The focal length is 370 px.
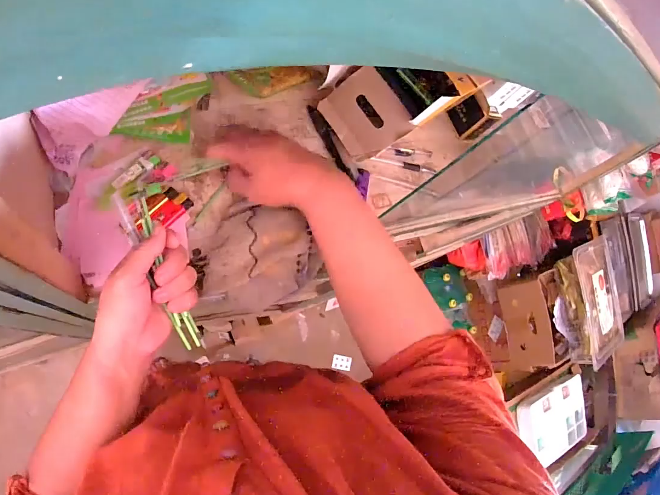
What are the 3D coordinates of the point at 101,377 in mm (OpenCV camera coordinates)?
(-203, 119, 276)

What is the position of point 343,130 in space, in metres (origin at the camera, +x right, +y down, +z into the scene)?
(0.024, -0.161, 0.500)

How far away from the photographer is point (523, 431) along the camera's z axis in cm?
103.3

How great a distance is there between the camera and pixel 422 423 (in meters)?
0.245

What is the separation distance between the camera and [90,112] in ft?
1.134

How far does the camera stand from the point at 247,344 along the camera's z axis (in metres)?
1.130

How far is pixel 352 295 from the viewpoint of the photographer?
0.372m

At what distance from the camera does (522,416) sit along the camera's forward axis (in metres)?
1.046

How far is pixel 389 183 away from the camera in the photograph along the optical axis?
54.5 centimetres

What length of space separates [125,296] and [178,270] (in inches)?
2.27

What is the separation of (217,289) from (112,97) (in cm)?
26.6

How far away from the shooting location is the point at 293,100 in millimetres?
508

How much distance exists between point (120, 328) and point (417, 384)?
272 mm

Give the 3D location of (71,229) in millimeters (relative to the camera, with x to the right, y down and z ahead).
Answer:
(-298, -26, 359)

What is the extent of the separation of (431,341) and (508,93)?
0.487 m

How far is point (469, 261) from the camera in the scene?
3.704ft
